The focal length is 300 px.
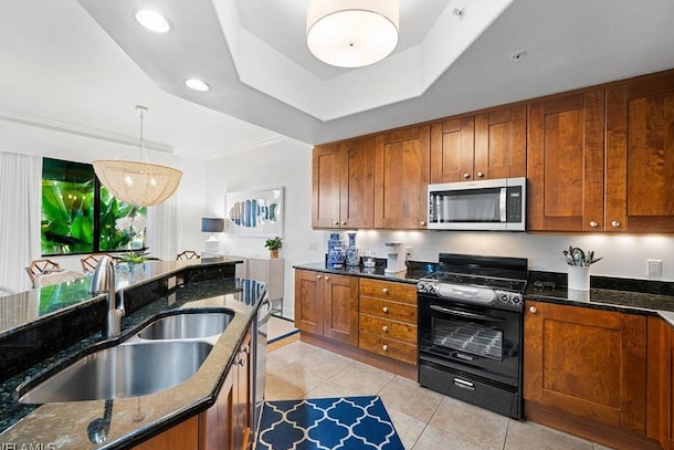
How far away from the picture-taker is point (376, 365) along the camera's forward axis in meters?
2.98

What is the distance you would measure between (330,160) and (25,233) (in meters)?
4.09

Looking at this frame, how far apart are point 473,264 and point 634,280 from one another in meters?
1.10

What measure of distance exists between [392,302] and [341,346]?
0.89 metres

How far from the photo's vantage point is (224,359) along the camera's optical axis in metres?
1.07

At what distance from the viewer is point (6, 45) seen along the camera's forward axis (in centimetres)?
239

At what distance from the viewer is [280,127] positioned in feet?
10.1

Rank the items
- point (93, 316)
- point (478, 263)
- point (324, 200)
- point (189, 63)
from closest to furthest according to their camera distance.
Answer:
point (93, 316) < point (189, 63) < point (478, 263) < point (324, 200)

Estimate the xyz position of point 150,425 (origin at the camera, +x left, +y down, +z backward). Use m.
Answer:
(0.44, 0.48, -0.70)

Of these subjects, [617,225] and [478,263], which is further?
[478,263]

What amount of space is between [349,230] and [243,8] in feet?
8.12

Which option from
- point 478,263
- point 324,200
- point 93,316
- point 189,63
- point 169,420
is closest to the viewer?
point 169,420

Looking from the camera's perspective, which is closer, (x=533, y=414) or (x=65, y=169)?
(x=533, y=414)

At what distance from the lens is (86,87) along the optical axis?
3115 mm

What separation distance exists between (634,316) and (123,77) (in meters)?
4.50

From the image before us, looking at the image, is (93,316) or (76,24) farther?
(76,24)

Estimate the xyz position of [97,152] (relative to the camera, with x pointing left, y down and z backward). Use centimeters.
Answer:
(371, -113, -457)

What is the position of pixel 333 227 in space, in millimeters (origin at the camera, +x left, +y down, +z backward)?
(49, 28, -3627)

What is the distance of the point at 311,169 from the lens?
4265mm

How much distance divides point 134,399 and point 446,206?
8.43 feet

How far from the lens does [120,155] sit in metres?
4.77

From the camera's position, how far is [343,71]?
8.79ft

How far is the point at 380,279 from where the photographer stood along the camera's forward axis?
2.87 m
